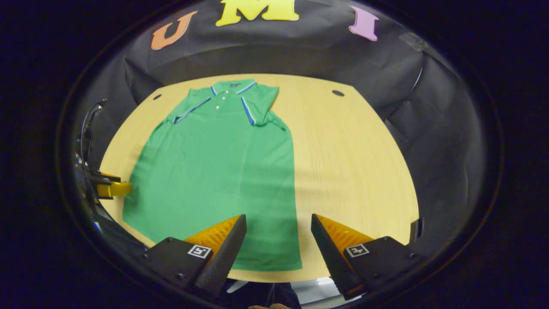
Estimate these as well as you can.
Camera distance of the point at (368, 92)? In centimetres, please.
52.9 centimetres.
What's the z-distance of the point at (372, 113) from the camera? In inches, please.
15.5 inches.
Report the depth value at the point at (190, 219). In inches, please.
7.0 inches.
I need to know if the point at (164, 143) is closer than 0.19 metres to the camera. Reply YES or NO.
NO.
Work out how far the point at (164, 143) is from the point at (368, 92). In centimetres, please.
90.1 centimetres.
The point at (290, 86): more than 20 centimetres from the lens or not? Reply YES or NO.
YES.
